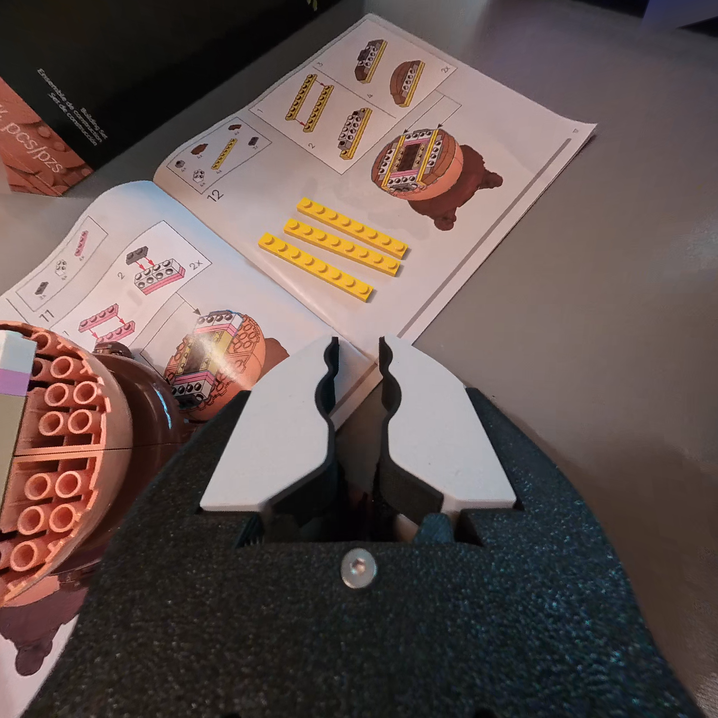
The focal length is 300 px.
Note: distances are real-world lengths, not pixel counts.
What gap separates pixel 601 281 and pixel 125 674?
0.693ft

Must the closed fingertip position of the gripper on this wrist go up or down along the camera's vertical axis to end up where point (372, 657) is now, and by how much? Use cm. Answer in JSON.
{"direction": "down", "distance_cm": 4.9}

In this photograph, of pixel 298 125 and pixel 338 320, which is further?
pixel 298 125

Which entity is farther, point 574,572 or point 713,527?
point 713,527

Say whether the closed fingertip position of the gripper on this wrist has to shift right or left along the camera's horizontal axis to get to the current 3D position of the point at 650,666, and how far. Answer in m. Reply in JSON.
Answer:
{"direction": "right", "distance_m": 0.041}

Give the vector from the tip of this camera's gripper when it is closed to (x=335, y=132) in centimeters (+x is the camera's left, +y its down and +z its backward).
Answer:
(1.5, -13.0, -4.0)

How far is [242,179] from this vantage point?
0.571ft

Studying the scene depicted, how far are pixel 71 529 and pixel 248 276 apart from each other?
11.6 cm

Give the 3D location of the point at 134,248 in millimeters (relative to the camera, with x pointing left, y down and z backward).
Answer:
(115, -56, -154)

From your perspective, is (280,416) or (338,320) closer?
(280,416)

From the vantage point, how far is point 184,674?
4.0 cm

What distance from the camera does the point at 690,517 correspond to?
0.126 meters

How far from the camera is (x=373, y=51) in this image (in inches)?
8.02

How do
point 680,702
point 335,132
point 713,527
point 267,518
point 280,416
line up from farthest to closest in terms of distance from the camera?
point 335,132 > point 713,527 > point 280,416 > point 267,518 > point 680,702

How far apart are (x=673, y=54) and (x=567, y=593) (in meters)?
0.335

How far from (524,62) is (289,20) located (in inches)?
6.24

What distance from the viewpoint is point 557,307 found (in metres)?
0.153

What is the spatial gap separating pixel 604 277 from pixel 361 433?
149mm

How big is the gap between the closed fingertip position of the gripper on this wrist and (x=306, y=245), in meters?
0.061

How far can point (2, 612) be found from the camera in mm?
117

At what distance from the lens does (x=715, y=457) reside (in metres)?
0.132

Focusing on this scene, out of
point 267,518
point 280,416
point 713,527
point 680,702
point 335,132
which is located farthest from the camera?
point 335,132

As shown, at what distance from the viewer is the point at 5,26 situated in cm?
12.3

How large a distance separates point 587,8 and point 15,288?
406 mm

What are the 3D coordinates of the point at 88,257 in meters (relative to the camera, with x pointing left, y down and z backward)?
(0.141, -0.053, -0.157)

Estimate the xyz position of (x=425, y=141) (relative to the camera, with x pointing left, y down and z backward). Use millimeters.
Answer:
(-40, -131, -182)

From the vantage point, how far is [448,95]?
19.2 cm
